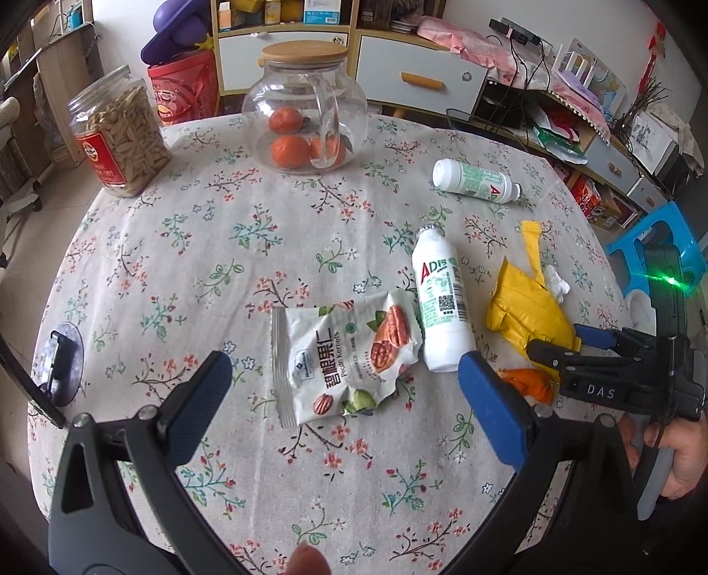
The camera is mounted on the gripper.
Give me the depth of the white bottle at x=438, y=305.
6.9 inches from the camera.
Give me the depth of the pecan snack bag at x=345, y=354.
6.8 inches from the camera.
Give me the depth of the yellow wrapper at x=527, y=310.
7.9 inches from the camera.
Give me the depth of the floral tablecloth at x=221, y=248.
8.4 inches from the camera.
